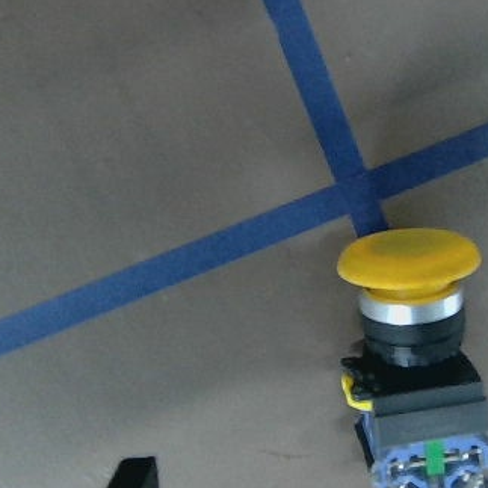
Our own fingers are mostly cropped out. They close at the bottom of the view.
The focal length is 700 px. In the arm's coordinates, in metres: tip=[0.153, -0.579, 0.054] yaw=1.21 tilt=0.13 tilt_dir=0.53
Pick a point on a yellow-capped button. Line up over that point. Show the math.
Yellow-capped button: at (402, 265)
Spot straight below the gripper: (349, 398)
Error right in the picture ~ 0.013 m
Error up in the picture ~ 0.039 m
Picture right, in the arm's axes = (cos(yaw), sin(yaw)) = (cos(1.21), sin(1.21)) = (0.353, 0.936)
Picture up, in the arm's axes = (-sin(yaw), cos(yaw)) = (-0.936, 0.353)
Move = error right * picture right + error up * picture up = 0.013 * (0.353, 0.936) + 0.039 * (-0.936, 0.353) = (-0.032, 0.026) m
Target = tip + move = (0.153, -0.579) + (-0.032, 0.026) = (0.121, -0.553) m
Distance to move = sqrt((-0.032)**2 + 0.026**2) = 0.041 m
Lined up to begin with (within 0.02 m)? 0.041 >= 0.02, so no
